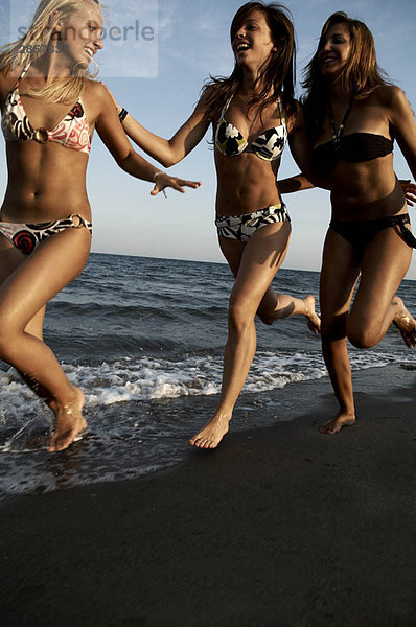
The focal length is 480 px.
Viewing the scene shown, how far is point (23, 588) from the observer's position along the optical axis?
154cm

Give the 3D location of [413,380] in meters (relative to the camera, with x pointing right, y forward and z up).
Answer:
(2.33, 5.50, -0.77)

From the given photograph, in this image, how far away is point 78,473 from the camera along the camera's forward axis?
2.46 metres

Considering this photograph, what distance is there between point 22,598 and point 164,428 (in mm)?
1864

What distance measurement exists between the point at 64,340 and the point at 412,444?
5.38 m

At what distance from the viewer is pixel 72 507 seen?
208 centimetres

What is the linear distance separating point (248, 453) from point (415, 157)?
2.18 meters

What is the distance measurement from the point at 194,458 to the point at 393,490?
1042 mm

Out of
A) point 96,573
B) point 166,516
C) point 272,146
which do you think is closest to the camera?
point 96,573

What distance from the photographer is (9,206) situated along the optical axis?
2.77m

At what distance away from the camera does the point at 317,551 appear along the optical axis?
1.77 meters

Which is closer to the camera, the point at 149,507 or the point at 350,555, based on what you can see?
the point at 350,555

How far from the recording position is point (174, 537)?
1854 millimetres

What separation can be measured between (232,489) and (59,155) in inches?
78.9

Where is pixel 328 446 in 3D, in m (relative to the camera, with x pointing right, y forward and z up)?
(0.74, 2.96, -0.82)

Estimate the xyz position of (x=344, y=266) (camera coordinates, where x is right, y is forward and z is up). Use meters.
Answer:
(0.94, 3.33, 0.32)

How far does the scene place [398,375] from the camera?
19.2 ft

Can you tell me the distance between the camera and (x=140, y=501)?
2148 millimetres

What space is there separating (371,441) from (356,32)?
106 inches

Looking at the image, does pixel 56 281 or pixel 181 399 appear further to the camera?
pixel 181 399

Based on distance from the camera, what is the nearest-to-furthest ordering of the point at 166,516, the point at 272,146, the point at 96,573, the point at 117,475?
1. the point at 96,573
2. the point at 166,516
3. the point at 117,475
4. the point at 272,146

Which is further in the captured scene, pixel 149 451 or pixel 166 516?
pixel 149 451

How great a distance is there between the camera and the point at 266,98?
130 inches
